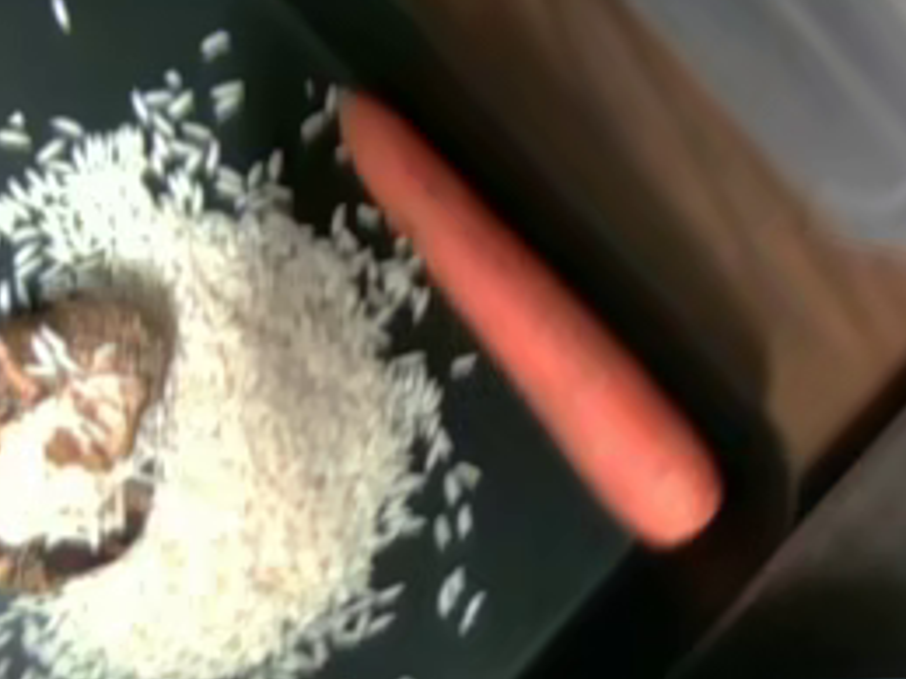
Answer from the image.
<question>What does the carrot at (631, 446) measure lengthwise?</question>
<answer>Roughly 0.13 meters.</answer>
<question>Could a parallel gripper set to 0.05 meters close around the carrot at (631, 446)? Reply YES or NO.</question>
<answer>YES.</answer>
